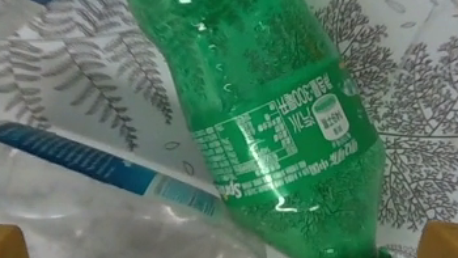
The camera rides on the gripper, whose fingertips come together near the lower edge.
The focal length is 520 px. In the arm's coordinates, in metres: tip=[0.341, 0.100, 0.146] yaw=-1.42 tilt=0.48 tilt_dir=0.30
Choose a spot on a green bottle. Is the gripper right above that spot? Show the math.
Green bottle: at (275, 114)
Spot straight below the gripper: (240, 170)
Error right in the image ≈ 0.011 m
Error up in the image ≈ 0.019 m
Image right, in the arm's axes = (cos(yaw), sin(yaw)) = (cos(-1.42), sin(-1.42)) = (0.150, -0.989)
Image up, in the arm's axes = (-sin(yaw), cos(yaw)) = (0.989, 0.150)
Move = error right × image right + error up × image up = 0.011 × (0.150, -0.989) + 0.019 × (0.989, 0.150) = (0.020, -0.008) m
Goal = tip + move = (0.341, 0.100) + (0.020, -0.008) = (0.361, 0.092) m
Length of the move = √(0.020² + (-0.008)²) = 0.022 m
Lined up (within 0.02 m)? 0.022 ≥ 0.02, so no
